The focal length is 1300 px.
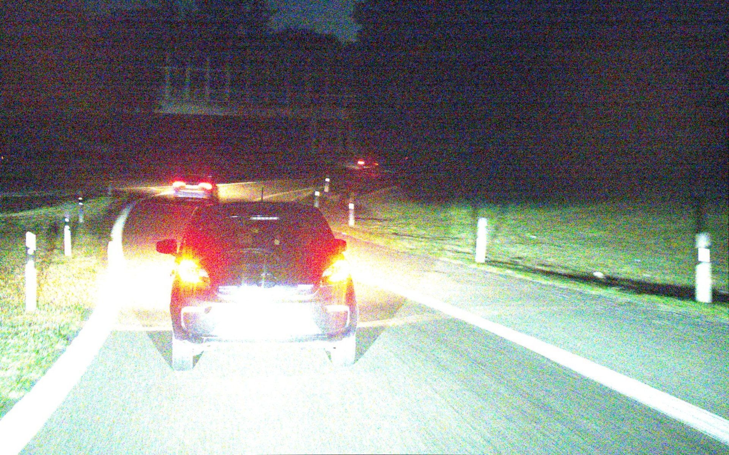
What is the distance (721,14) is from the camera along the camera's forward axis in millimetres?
46769

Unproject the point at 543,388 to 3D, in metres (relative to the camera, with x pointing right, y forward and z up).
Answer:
(1.44, 10.31, -1.31)

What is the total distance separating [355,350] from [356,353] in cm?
3

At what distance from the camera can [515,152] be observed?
178 feet

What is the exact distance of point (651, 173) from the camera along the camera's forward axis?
49110mm

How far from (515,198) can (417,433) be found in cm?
4360

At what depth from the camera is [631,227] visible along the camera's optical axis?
128ft

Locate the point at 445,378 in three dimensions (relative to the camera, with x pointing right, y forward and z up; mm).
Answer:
(708, 10983, -1305)

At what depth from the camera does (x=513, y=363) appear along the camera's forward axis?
12.0 metres

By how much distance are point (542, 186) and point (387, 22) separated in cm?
2393

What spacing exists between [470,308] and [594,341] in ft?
13.1

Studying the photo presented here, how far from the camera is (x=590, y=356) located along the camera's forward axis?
12.3m

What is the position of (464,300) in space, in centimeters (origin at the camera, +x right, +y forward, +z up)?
(150, 1898, -112)

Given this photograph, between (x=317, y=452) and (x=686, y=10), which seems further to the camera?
(x=686, y=10)

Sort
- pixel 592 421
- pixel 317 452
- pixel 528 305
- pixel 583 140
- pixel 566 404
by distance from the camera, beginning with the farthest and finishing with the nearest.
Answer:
1. pixel 583 140
2. pixel 528 305
3. pixel 566 404
4. pixel 592 421
5. pixel 317 452

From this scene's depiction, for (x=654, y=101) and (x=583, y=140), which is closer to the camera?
(x=654, y=101)

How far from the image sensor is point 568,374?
11110mm

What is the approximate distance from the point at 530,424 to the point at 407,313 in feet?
26.6

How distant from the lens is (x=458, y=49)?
51936mm

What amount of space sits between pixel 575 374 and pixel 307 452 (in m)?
4.04

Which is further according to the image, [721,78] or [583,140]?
[583,140]

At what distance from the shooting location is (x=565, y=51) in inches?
1857

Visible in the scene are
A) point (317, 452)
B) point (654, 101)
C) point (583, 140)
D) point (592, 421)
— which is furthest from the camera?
point (583, 140)
